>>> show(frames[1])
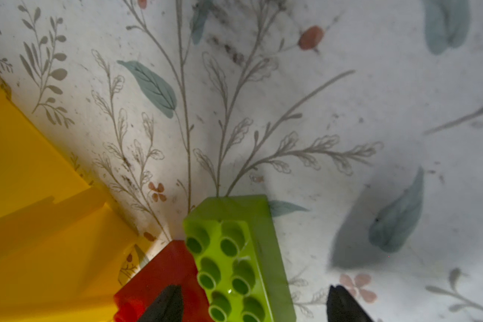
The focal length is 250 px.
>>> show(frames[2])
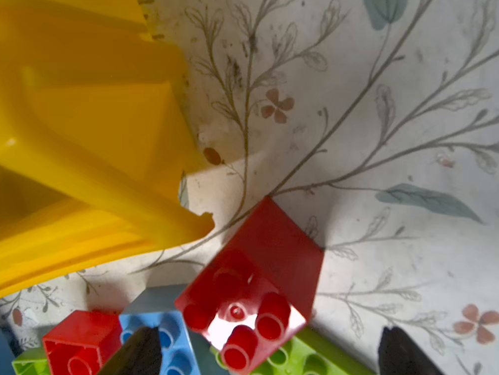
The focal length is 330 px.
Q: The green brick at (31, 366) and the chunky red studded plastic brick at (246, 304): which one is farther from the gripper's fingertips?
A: green brick
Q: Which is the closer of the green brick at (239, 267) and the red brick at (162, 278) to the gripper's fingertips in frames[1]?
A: green brick
